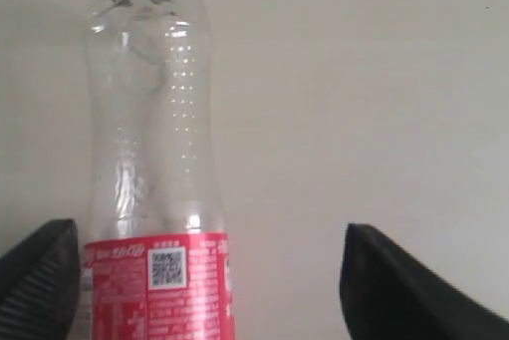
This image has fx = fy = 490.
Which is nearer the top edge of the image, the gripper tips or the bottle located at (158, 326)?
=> The gripper tips
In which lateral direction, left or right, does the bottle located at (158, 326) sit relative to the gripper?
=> Left
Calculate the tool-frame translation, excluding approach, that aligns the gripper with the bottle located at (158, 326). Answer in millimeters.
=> 21 millimeters to the left, then 57 millimeters down
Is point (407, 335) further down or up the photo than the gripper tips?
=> Down
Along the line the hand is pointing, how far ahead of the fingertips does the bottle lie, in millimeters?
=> About 40 millimeters
